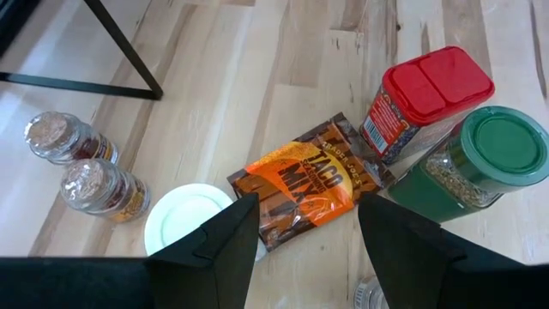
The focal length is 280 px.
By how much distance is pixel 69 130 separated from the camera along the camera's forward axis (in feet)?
0.69

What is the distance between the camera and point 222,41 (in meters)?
0.31

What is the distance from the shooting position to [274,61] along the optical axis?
0.983 feet

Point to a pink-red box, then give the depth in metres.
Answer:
(425,98), 0.180 metres

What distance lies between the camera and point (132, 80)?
0.972 feet

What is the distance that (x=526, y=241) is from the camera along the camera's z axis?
219mm

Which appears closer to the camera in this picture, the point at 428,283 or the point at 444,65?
the point at 428,283

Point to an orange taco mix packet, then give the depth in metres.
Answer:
[305,179], 0.229 metres

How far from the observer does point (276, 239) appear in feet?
0.68

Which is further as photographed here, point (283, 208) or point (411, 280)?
point (283, 208)

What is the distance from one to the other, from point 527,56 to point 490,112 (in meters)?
0.23

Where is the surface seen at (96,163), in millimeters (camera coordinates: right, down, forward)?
(-129, 4, 197)

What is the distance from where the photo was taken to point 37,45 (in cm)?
32.1

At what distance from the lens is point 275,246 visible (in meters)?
0.21

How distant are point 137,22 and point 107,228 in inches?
9.55

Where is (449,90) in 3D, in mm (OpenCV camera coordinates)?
(114, -44, 182)

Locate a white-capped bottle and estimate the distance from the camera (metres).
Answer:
(190,218), 0.129 metres

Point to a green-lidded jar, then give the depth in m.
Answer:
(480, 163), 0.135 m

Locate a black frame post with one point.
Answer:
(124,47)

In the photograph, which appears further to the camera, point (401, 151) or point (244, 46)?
point (244, 46)

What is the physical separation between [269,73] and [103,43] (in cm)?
20.0

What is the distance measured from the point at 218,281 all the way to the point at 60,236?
24.8 centimetres
